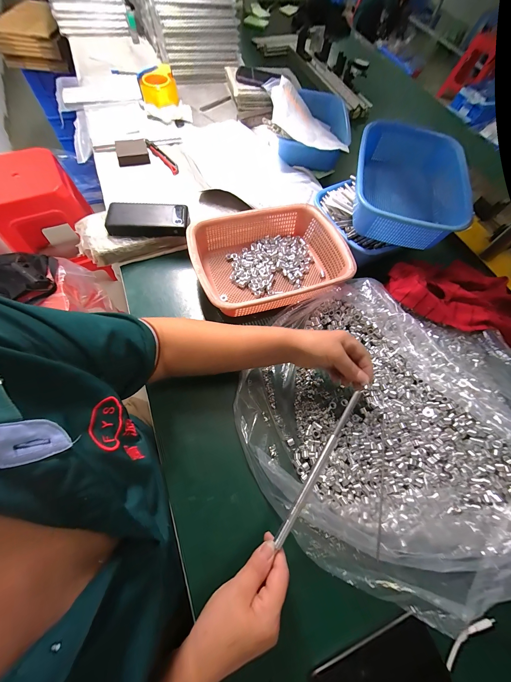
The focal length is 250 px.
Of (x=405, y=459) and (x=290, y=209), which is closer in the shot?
(x=405, y=459)

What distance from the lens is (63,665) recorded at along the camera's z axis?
13.0cm

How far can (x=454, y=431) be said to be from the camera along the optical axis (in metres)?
0.394

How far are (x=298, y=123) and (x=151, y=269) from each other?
0.564 meters

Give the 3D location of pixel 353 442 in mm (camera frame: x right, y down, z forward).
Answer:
(155, 160, 394)

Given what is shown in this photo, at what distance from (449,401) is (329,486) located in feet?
0.801

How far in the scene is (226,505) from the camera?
0.356 metres

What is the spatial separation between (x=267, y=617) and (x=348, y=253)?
0.526 metres

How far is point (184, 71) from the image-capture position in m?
0.821

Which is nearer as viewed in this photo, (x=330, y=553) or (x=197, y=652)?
(x=197, y=652)

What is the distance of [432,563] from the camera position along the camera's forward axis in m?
0.320

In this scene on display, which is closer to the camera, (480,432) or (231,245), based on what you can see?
(480,432)

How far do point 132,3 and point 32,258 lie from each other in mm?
1128

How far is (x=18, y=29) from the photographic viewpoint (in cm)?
102.7

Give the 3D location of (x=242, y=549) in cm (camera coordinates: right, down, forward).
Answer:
(-1.7, 27.3, 32.9)

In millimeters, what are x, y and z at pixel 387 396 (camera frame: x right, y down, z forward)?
(228, 96, 432)

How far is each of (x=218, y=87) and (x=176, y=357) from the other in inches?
40.34

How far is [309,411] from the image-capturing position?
0.413 m

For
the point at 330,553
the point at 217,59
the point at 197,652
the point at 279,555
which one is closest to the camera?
the point at 197,652

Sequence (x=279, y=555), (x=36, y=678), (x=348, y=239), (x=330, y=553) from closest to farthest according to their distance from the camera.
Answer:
(x=36, y=678) < (x=279, y=555) < (x=330, y=553) < (x=348, y=239)

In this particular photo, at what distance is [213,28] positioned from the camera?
2.547ft

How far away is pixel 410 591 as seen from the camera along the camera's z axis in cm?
30.2

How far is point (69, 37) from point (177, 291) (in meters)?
1.223
